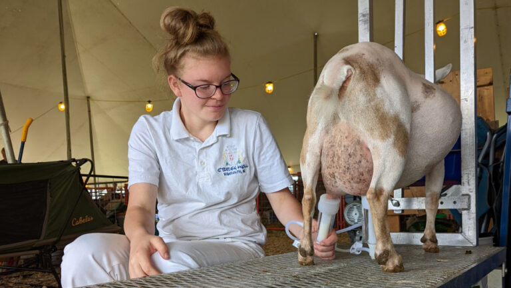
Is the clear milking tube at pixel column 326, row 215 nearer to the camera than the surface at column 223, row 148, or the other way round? clear milking tube at pixel column 326, row 215
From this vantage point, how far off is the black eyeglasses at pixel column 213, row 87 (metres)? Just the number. 1.60
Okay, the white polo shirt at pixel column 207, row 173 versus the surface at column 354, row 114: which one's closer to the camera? surface at column 354, row 114
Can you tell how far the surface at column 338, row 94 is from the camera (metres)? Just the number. 1.23
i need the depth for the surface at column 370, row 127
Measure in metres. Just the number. 1.21
